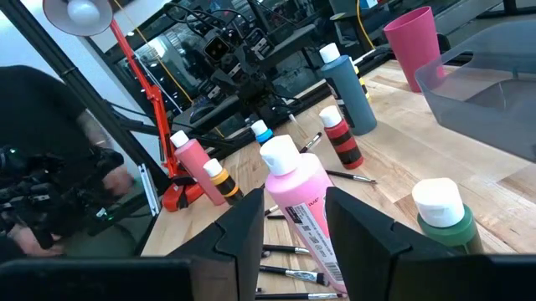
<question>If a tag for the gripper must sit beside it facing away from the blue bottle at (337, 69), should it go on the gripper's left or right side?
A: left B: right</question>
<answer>A: left</answer>
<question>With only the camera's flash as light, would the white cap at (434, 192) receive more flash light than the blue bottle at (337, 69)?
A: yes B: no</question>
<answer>A: yes</answer>
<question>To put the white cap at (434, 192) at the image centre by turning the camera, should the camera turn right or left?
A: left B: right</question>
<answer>B: right</answer>
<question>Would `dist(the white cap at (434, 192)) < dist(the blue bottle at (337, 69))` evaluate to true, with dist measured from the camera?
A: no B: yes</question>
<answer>B: yes</answer>
